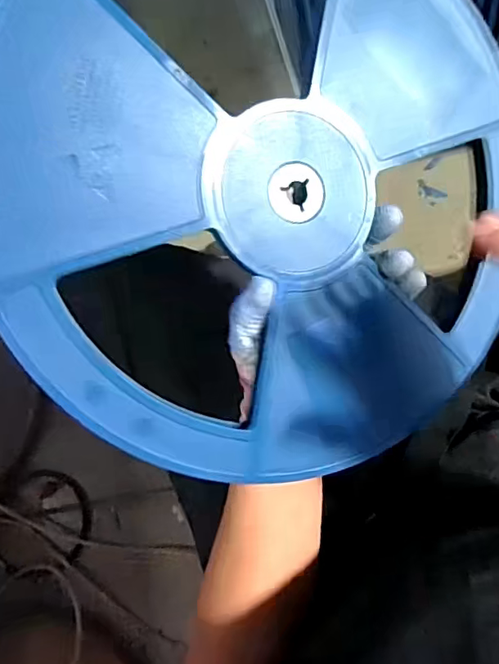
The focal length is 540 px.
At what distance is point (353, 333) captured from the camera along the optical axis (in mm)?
320

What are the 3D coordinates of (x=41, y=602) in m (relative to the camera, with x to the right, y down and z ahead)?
(-0.359, 0.474, 0.994)

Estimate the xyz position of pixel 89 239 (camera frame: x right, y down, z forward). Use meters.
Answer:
(-0.077, -0.045, 0.271)

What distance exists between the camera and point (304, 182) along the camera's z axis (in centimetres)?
30.1

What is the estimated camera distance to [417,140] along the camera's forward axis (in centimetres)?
32.5

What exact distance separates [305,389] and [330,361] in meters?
0.022

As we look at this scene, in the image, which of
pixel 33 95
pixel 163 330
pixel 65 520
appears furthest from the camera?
pixel 65 520

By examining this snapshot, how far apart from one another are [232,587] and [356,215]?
25.1cm

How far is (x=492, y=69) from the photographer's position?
0.319 metres

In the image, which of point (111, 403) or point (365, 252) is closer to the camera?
point (111, 403)

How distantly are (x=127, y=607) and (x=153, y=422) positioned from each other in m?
0.819

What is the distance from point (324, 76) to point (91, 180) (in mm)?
142

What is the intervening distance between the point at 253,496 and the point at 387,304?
159 millimetres

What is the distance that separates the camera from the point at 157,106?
0.271 meters

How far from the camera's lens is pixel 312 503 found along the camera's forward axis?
371 mm

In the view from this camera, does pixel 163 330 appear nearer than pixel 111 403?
No

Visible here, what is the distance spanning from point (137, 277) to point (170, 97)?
9.57 inches

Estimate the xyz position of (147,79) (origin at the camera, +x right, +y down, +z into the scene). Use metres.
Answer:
(-0.049, -0.125, 0.268)

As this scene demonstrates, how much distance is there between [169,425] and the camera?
295mm

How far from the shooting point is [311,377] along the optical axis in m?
0.314

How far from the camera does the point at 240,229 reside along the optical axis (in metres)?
0.292

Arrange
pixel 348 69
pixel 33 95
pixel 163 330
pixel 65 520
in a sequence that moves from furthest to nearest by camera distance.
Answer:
pixel 65 520 > pixel 163 330 > pixel 348 69 > pixel 33 95
